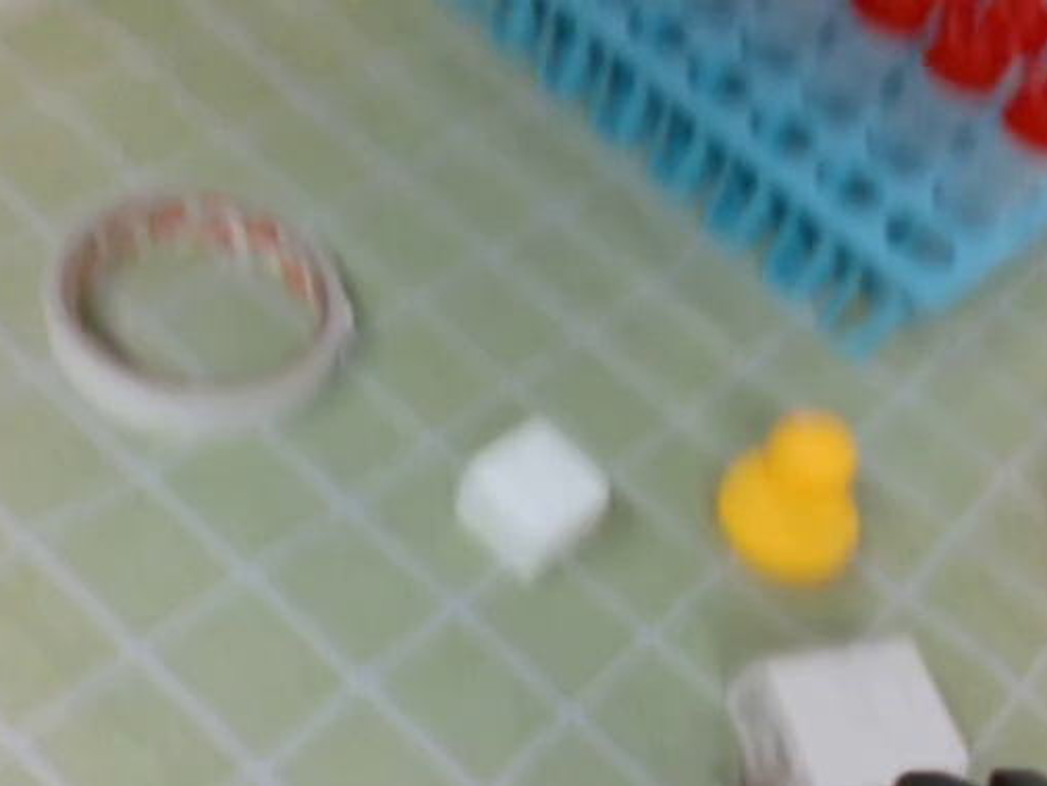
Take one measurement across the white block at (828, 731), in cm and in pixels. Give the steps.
Actual span ≈ 6.2 cm
Endpoints: (741, 749), (948, 707)
Span in pixels = √((948 - 741)² + (749 - 707)²) = 211 px
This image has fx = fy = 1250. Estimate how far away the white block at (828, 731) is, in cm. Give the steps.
Distance = focal length × actual span / span in pixels = 1250 × 6.2 / 211 = 36.7 cm
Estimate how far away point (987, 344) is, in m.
0.51
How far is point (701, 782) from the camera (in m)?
0.37
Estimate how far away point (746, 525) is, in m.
0.41
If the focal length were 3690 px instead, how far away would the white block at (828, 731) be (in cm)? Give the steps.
Distance = focal length × actual span / span in pixels = 3690 × 6.2 / 211 = 108.4 cm
